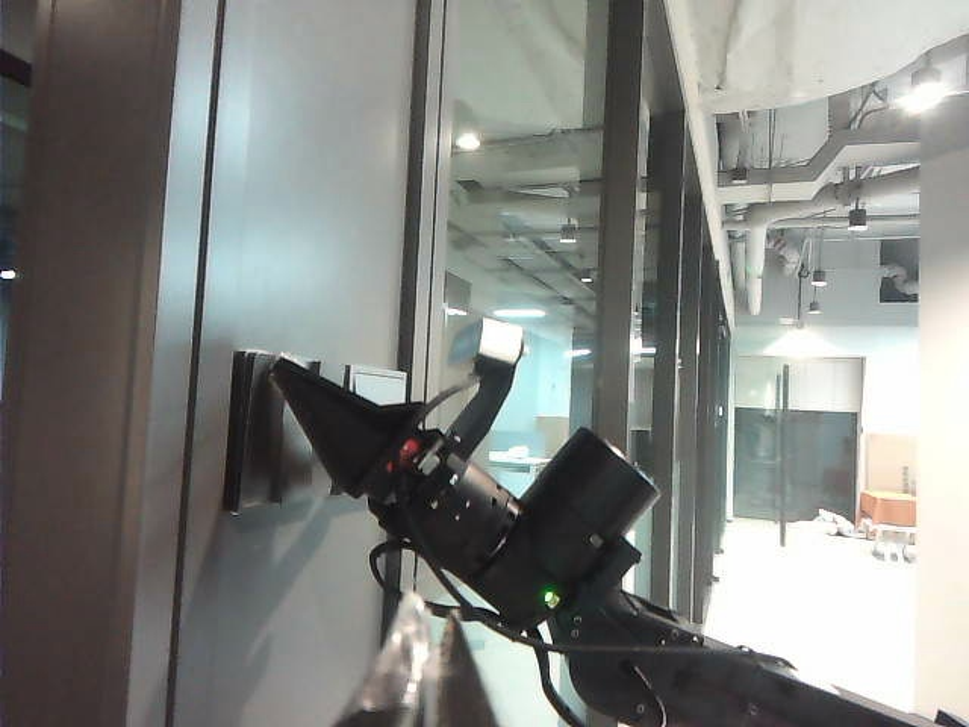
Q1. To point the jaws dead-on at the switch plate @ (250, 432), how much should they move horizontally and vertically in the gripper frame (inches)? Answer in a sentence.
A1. It's 5.1 inches left and 5.4 inches down in the gripper's frame.

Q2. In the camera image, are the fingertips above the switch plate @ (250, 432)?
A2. No.

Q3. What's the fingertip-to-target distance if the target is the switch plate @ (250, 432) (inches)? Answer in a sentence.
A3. Measured at the fingertips, my distance to the switch plate @ (250, 432) is 12.2 inches.

